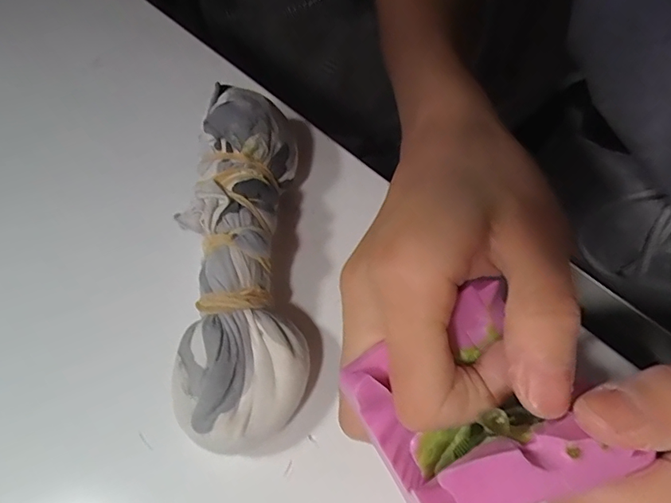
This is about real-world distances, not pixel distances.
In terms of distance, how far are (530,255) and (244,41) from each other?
2.818 ft

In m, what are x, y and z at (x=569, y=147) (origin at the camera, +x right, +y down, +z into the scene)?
(0.174, -0.077, 0.352)

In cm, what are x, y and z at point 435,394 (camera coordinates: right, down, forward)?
(2.7, 3.8, 13.0)

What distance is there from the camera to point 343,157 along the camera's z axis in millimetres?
264

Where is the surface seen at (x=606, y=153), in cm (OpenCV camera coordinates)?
(19.4, -7.1, 33.8)

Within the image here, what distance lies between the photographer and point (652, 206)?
31.9cm

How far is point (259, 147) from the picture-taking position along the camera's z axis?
21.7 centimetres

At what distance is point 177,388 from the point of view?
7.35 inches

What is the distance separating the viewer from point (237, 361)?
181 mm

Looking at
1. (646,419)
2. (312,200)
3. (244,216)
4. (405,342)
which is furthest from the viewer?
(312,200)

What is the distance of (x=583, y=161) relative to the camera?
1.135 ft

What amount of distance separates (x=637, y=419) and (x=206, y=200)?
168 millimetres

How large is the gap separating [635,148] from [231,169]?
0.204 m

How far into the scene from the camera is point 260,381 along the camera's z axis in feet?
0.596

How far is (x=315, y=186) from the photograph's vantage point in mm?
256

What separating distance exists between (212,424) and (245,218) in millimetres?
79

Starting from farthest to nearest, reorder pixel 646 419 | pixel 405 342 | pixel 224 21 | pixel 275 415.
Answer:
1. pixel 224 21
2. pixel 275 415
3. pixel 405 342
4. pixel 646 419

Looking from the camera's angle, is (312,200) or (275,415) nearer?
(275,415)

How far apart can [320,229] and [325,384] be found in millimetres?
77

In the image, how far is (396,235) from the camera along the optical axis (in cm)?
13.9

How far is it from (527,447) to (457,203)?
0.067 m

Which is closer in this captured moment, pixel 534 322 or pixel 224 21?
pixel 534 322

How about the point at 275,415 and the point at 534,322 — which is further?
the point at 275,415
